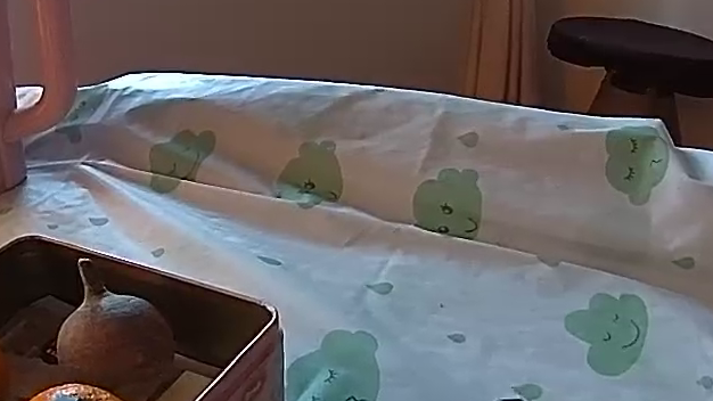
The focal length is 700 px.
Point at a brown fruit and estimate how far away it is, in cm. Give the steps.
Location: (115, 343)
Edge pixels: (69, 316), (173, 348)
Apparent span = sqrt((173 - 69)^2 + (348 - 316)^2) = 109 px
Actual span: about 4.5 cm
Depth = focal length * actual span / apparent span = 700 * 4.5 / 109 = 28.9 cm
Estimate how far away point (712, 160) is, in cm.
39.2
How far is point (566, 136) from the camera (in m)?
0.419
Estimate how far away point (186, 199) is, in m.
0.455
